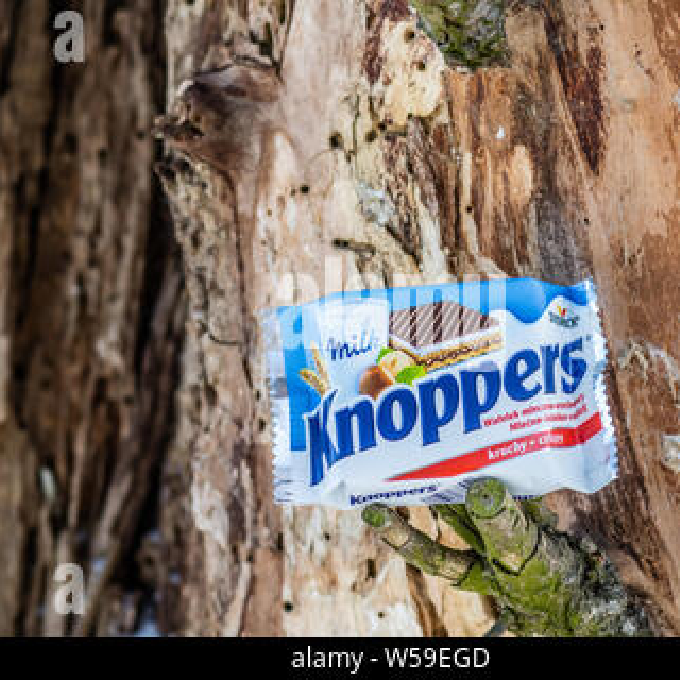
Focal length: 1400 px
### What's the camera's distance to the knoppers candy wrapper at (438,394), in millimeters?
Roughly 390 mm

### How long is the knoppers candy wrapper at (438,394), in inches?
Roughly 3.7 in

